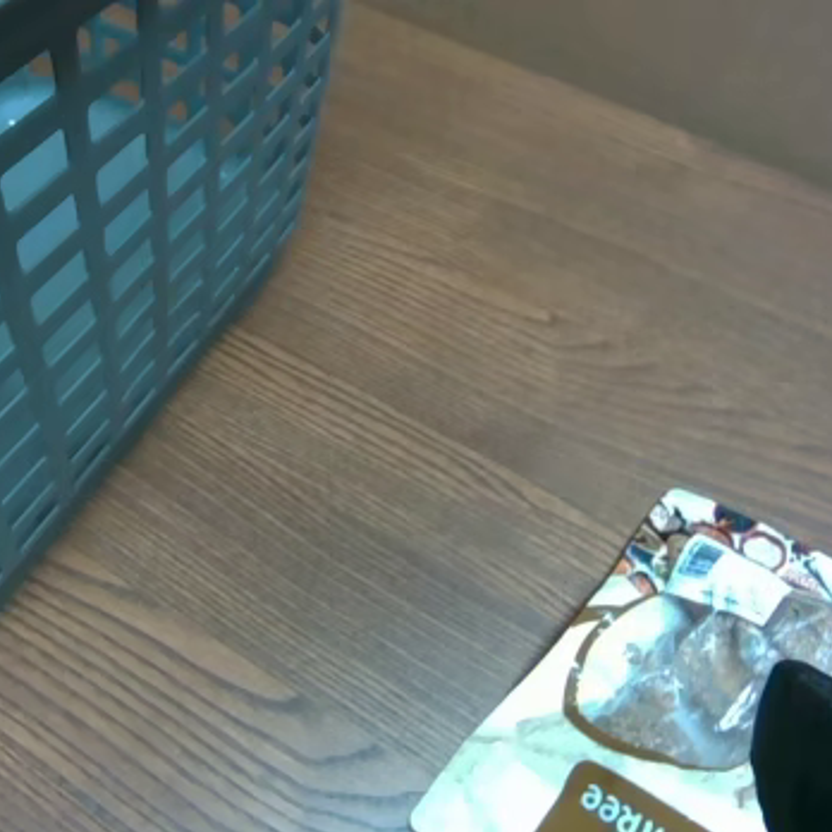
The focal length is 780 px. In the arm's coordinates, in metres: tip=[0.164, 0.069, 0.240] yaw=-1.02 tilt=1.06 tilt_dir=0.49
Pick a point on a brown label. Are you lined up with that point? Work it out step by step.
Brown label: pixel (608, 821)
Going straight down, the gripper lands: below the image
Gap right in the image ≈ 0.133 m
Gap up in the image ≈ 0.019 m
Image right, in the arm's axes = (cos(yaw), sin(yaw)) = (cos(-1.02), sin(-1.02)) = (0.523, -0.852)
Image up, in the arm's axes = (-sin(yaw), cos(yaw)) = (0.852, 0.523)
Move = gap right × image right + gap up × image up = 0.133 × (0.523, -0.852) + 0.019 × (0.852, 0.523) = (0.086, -0.103) m
New position = tip + move = (0.164, 0.069) + (0.086, -0.103) = (0.250, -0.034) m
Length of the move = √(0.086² + (-0.103)²) = 0.134 m
Lined up (within 0.02 m)? 0.134 ≥ 0.02, so no
